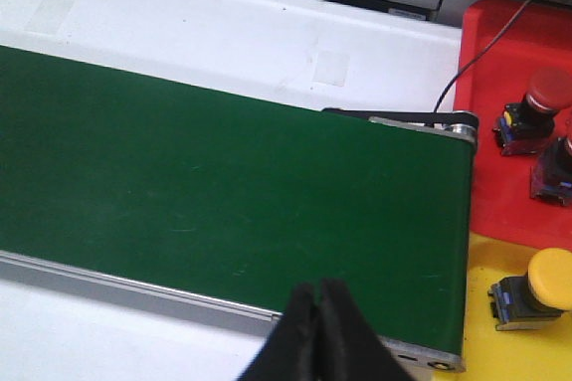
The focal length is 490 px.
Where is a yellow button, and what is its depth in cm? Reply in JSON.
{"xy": [560, 278], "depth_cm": 29.4}
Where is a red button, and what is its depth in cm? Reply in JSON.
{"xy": [553, 89], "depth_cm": 36.4}
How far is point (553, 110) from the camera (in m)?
0.364
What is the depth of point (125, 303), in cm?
35.1
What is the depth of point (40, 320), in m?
0.342
